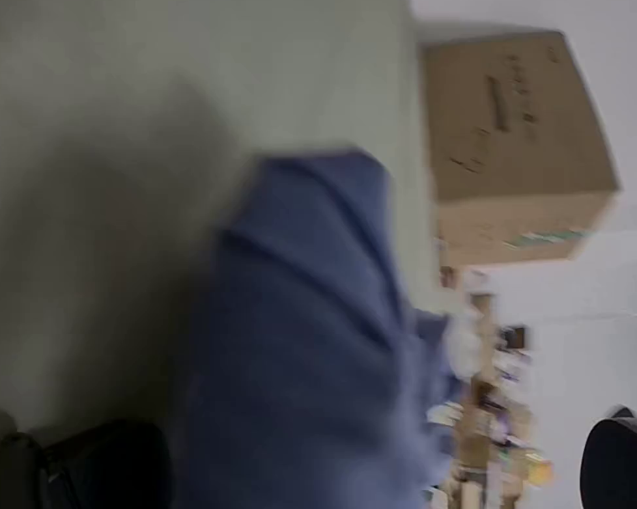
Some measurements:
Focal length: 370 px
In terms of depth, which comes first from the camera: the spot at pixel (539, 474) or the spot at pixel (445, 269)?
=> The spot at pixel (445, 269).
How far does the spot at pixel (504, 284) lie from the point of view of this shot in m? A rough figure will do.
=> 2.8 meters.
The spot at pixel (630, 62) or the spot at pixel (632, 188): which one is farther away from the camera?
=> The spot at pixel (632, 188).
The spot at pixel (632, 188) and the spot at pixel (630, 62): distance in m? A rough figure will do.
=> 1.1 meters.
